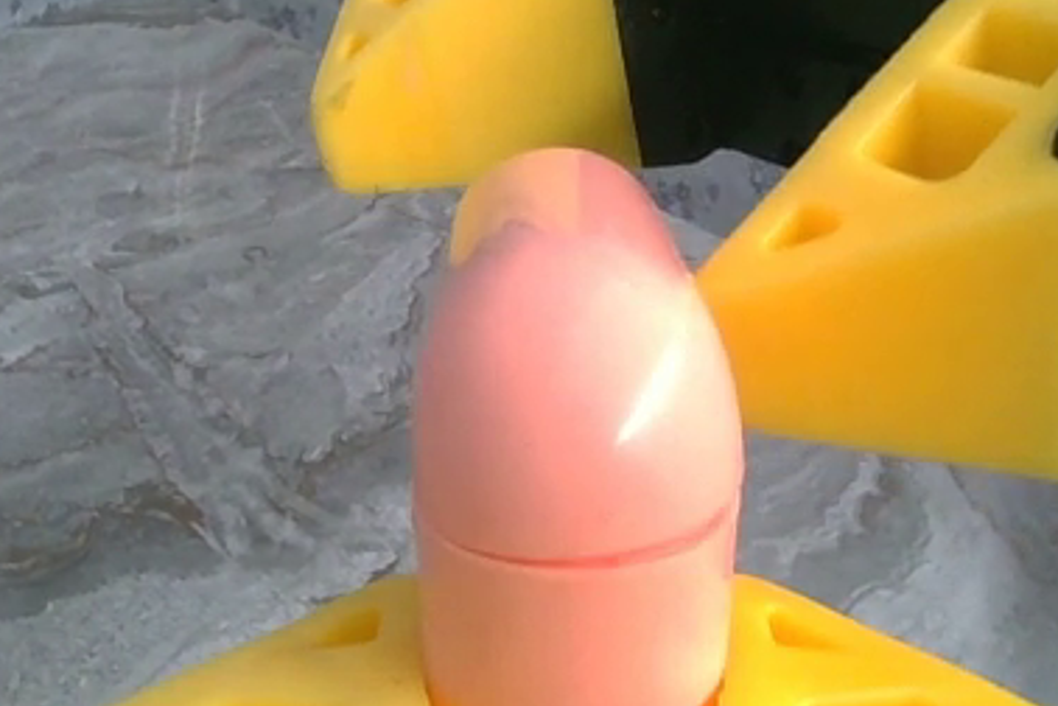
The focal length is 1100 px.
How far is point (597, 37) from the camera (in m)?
0.18
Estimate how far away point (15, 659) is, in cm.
35.5
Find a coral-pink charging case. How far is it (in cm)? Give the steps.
Location: (577, 407)
Edge pixels: (415, 508), (740, 508)
Apparent span = 740 - 415 = 325 px
Real span: about 2.0 cm
Depth = focal length * real span / apparent span = 1100 * 2.0 / 325 = 6.8 cm
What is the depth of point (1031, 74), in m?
0.10
